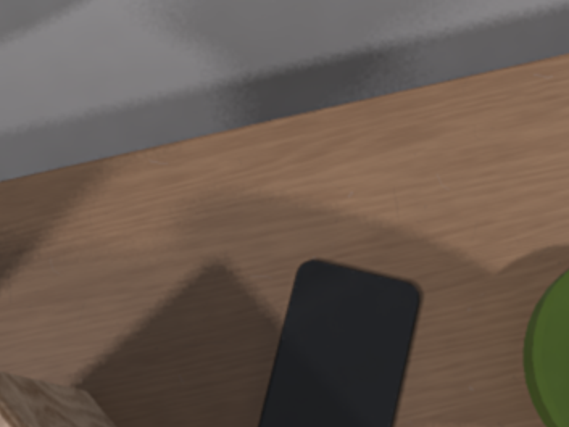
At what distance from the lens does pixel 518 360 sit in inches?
22.84

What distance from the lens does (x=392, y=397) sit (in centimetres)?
56.9

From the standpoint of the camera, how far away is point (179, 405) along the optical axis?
1.905 feet

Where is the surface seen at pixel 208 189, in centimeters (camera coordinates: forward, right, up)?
(61.1, -4.8, 1.5)

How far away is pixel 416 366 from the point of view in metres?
0.581

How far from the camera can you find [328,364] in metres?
0.575

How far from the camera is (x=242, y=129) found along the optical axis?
24.40 inches

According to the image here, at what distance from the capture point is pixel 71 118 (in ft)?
3.047

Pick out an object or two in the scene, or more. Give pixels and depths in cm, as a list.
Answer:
- phone (331,403): 57.0 cm

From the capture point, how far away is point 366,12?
2.779 feet
